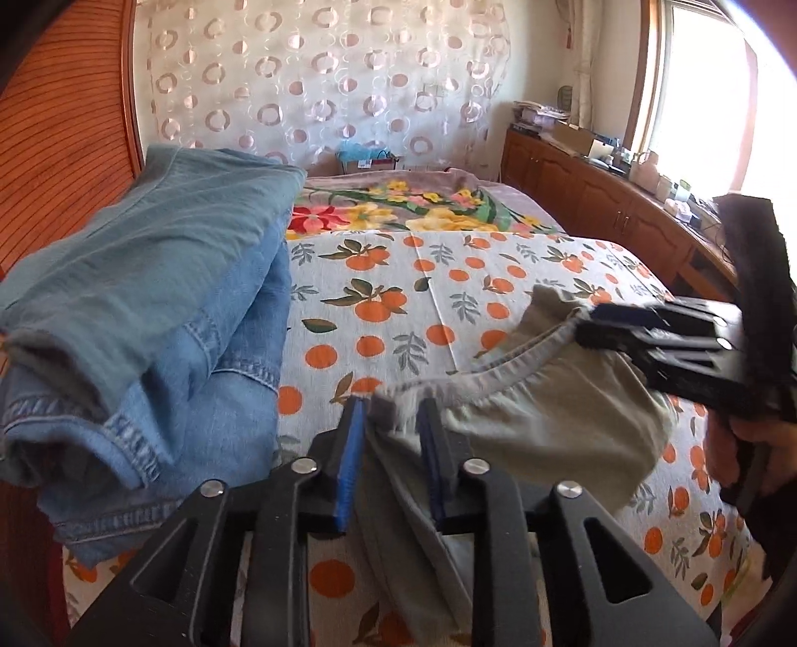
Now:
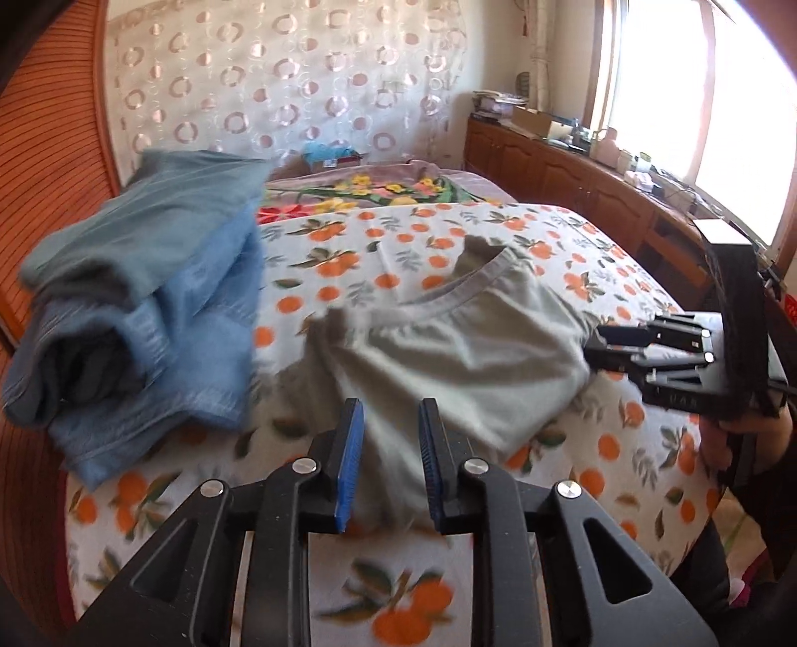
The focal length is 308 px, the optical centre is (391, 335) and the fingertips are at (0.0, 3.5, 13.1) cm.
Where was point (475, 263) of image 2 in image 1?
[545, 320]
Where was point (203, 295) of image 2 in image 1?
[211, 361]
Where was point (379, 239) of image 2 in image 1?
[429, 274]
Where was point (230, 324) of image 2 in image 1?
[247, 394]
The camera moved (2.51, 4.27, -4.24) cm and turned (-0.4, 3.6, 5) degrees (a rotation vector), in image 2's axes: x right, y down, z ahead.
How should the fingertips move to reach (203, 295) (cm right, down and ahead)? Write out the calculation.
Same point in image 1: (211, 361)
Lens distortion: too large to triangulate
Estimated depth ~ 16.0 cm
Right of the camera ~ -11.3 cm
Down from the camera ~ -2.4 cm
From the fingertips = (right, down, depth) - fingertips = (-11.3, -2.4, 16.0) - (0.0, 3.5, 13.1) = (-11.3, -5.9, 2.9) cm
Would closing now pinch that exact spot? no
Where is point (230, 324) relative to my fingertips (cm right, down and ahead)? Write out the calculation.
Same point in image 1: (247, 394)
Lens distortion: too large to triangulate
Estimated depth ~ 18.0 cm
Right of the camera ~ -10.4 cm
Down from the camera ~ -0.7 cm
From the fingertips = (right, down, depth) - fingertips = (-10.4, -0.7, 18.0) - (0.0, 3.5, 13.1) = (-10.4, -4.2, 4.9) cm
Would closing now pinch that exact spot? no
